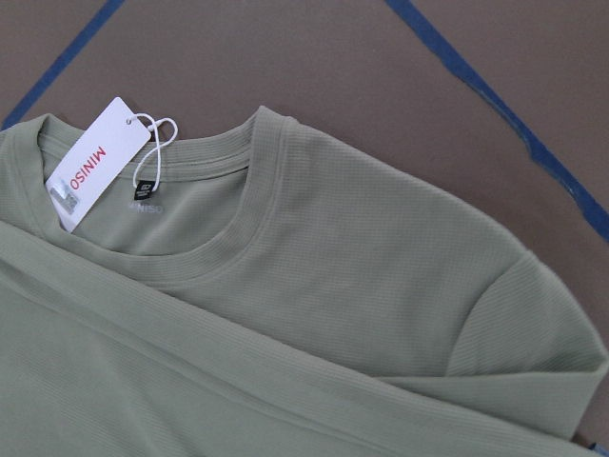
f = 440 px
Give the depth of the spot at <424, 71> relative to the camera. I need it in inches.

I'd estimate 9.8 inches.

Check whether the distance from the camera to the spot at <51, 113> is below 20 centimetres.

no

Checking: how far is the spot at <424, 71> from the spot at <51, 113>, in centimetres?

Somewhere around 25.2 centimetres.

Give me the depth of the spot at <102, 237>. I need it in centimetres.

30.3 centimetres or so.

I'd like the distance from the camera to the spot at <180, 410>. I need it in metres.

It's roughly 0.288 metres from the lens.

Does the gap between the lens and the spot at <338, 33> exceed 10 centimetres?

yes

